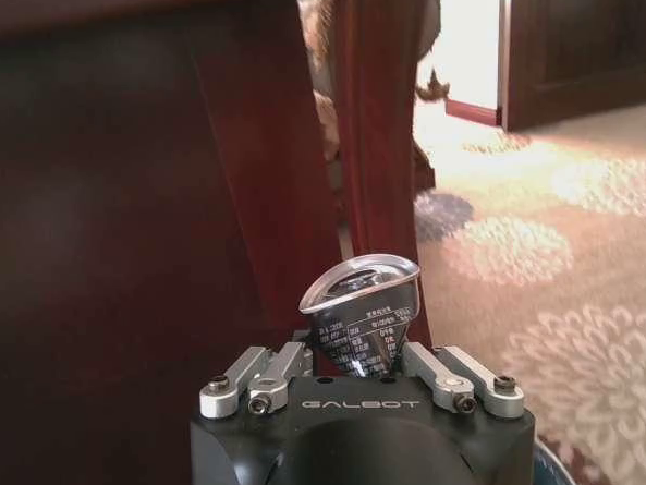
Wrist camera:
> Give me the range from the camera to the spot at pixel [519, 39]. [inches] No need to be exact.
about 68 in
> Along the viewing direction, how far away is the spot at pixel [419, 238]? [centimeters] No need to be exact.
about 124 cm
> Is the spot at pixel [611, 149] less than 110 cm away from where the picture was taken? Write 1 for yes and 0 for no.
0
